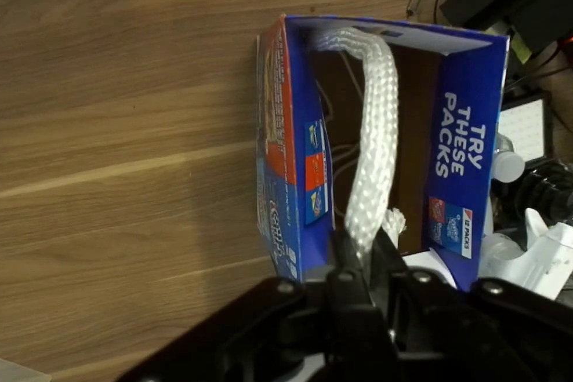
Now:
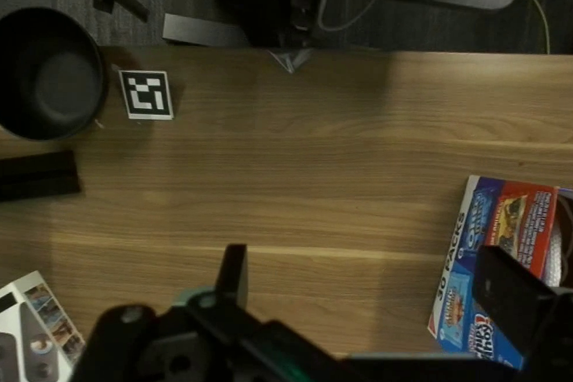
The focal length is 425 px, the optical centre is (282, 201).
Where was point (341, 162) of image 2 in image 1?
[94, 52]
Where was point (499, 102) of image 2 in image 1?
out of view
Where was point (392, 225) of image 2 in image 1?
[185, 119]
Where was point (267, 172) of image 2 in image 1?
[0, 86]
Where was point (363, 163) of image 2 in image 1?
[123, 47]
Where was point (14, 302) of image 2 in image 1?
out of view
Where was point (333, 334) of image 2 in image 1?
[158, 259]
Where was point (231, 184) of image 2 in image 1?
out of view
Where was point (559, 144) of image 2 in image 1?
out of view
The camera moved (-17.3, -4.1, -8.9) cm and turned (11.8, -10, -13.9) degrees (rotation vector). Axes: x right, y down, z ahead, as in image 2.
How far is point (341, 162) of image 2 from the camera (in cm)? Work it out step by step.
Match in image 1: (94, 52)
Lens distortion: small
Corrected for the turn = (94, 52) rotated by (-11.8, 10, 13.9) degrees = (210, 122)
Disparity in x = 210 - 341 = -131 px
Pixels from centre = 210 - 282 = -72 px
Depth = (focal length * move right - pixels from centre * move ahead) / disparity = (425 * (-17.3) - (-72) * (-8.9)) / (-131) = (-7352.5 - 640.8) / (-131) = -7993.3 / (-131) = 61.0 cm
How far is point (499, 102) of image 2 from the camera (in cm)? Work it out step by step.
Match in image 1: out of view, so can't triangulate
Depth by eye ~ 58.4 cm
